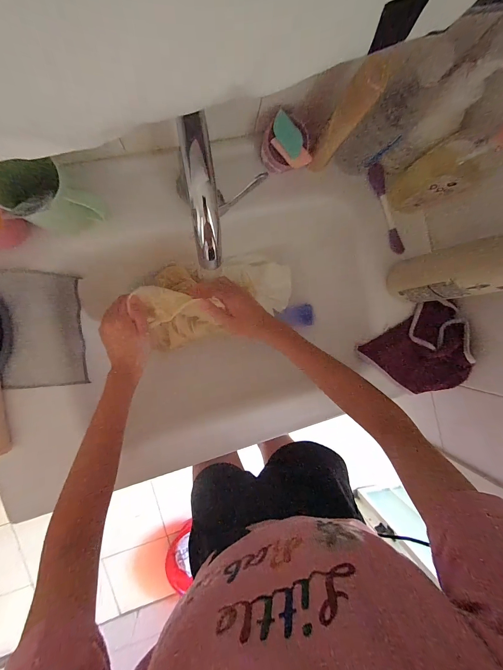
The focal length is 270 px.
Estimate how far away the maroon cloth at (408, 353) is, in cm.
49.3
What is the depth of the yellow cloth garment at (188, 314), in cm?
47.5
